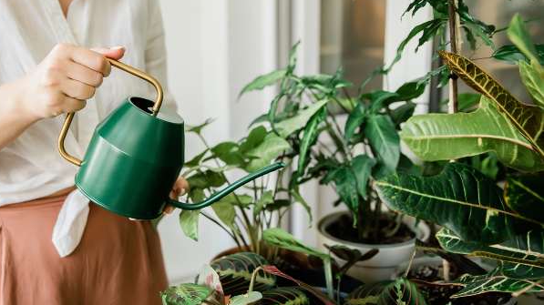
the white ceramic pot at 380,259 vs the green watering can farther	the white ceramic pot
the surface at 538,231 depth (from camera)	0.97m
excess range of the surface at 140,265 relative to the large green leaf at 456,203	0.50m
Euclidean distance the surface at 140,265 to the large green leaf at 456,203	0.65m
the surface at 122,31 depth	1.47m
